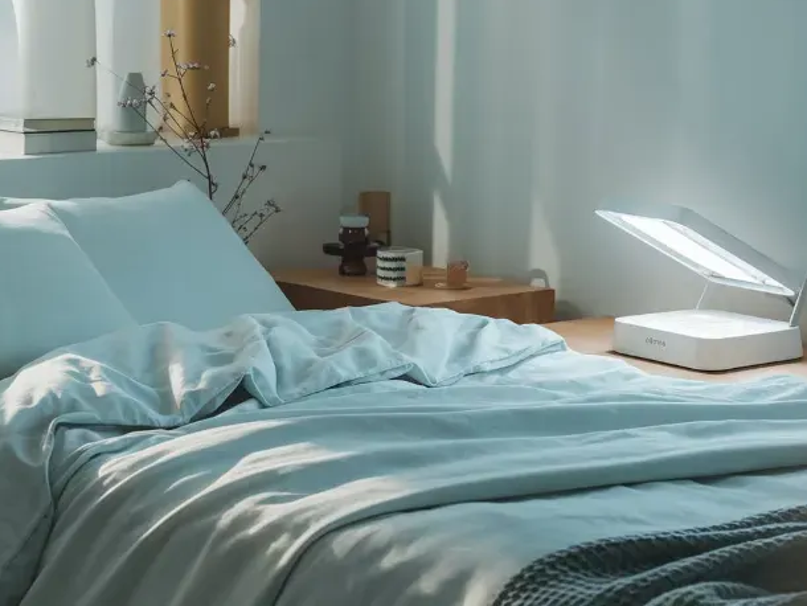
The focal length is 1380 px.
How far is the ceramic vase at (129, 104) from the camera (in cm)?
407.8
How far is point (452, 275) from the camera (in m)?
3.896
